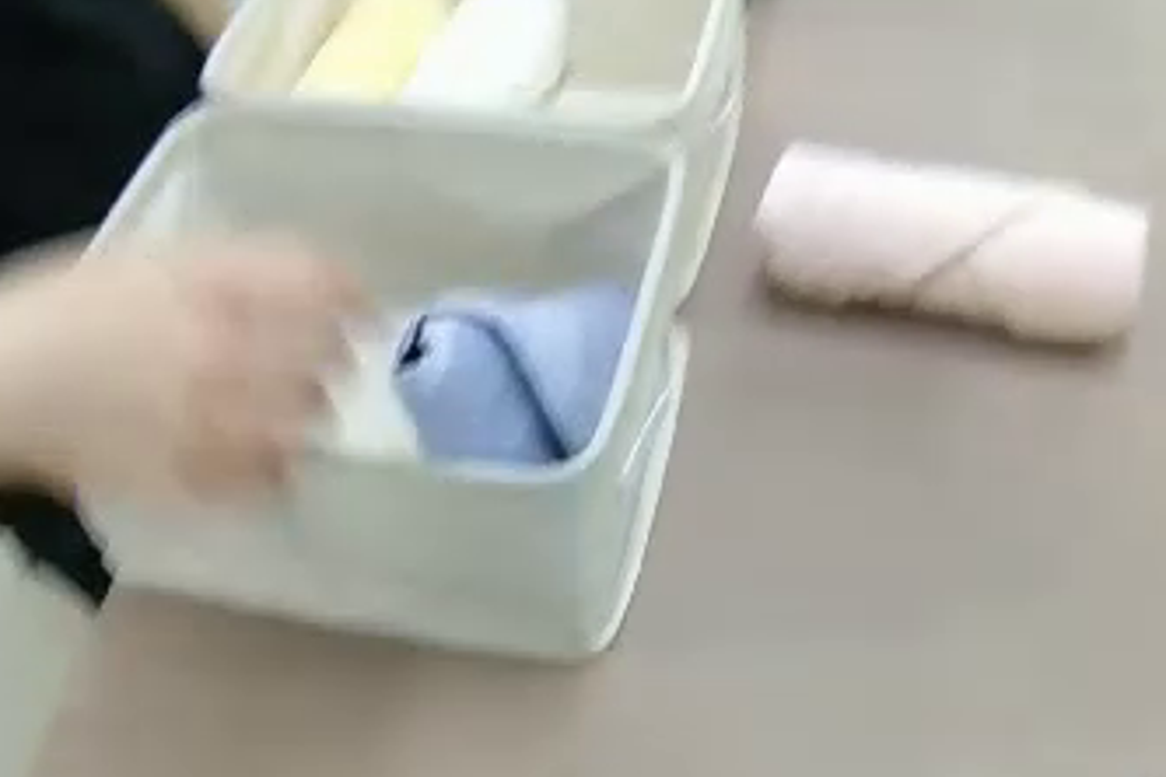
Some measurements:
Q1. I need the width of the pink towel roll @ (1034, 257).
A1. 0.084 m

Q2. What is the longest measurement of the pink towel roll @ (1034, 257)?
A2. My estimate is 0.219 m.

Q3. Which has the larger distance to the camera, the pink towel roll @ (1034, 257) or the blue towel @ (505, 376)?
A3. My answer is the pink towel roll.

